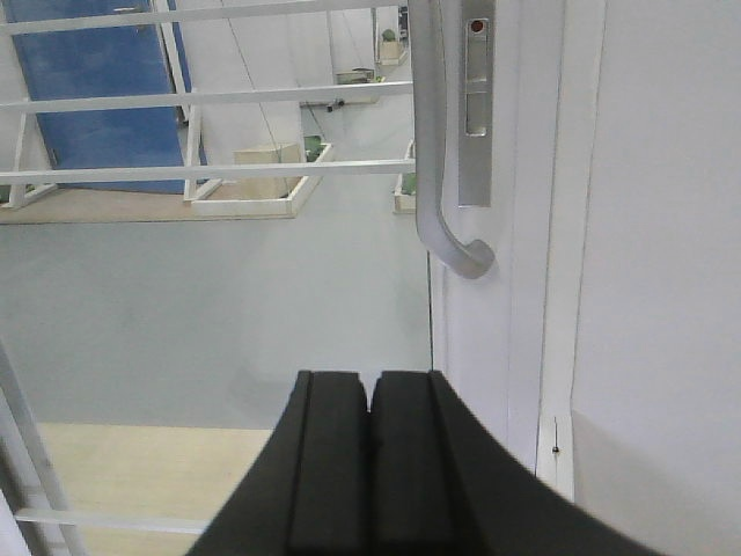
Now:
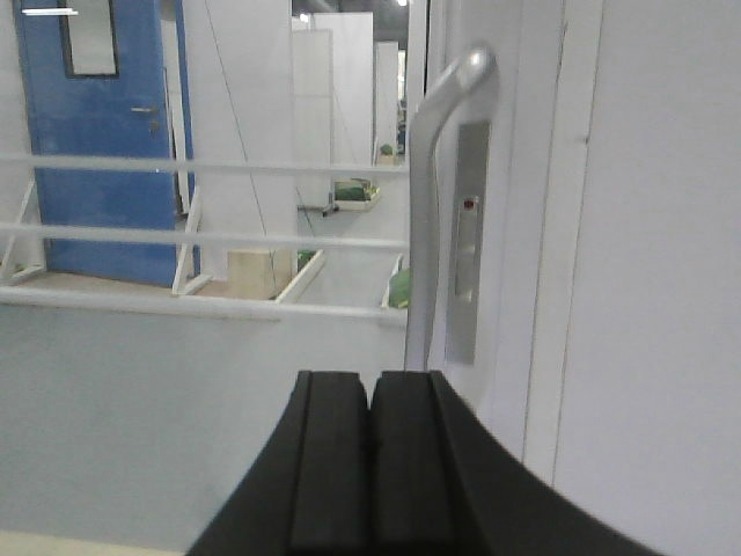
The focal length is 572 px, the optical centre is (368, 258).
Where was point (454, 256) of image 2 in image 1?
[464, 90]
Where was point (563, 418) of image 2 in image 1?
[592, 255]
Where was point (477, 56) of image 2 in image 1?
out of view
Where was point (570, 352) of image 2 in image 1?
[596, 184]
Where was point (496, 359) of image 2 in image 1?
[517, 200]
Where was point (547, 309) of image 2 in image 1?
[569, 139]
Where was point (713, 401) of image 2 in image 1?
out of view
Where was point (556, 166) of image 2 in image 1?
out of view
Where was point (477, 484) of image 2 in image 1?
on the gripper
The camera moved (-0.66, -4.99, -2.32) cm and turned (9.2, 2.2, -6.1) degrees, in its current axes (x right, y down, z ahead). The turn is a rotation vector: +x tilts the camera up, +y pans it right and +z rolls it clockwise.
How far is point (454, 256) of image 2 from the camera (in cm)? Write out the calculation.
In image 1: (464, 90)
Lens distortion: small
Corrected for the turn = (464, 90) rotated by (-9.2, -2.2, 6.1) degrees = (451, 196)
Disparity in y = 196 − 256 = -60 px
Pixels from centre = 196 − 258 = -62 px
Depth = (focal length × move down − pixels from centre × move ahead) ÷ disparity = (572 × (-4.99) − (-62) × (-2.32)) ÷ (-60) = (-2854.28 − 143.84) ÷ (-60) = -2998.12 ÷ (-60) = 50.0 cm
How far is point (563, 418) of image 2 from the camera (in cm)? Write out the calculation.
In image 1: (592, 255)
Lens distortion: small
Corrected for the turn = (592, 255) rotated by (-9.2, -2.2, 6.1) degrees = (564, 370)
Disparity in y = 370 − 418 = -48 px
Pixels from centre = 370 − 258 = 112 px
Depth = (focal length × move down − pixels from centre × move ahead) ÷ disparity = (572 × (-4.99) − 112 × (-2.32)) ÷ (-48) = (-2854.28 − (-259.84)) ÷ (-48) = -2594.44 ÷ (-48) = 54.1 cm
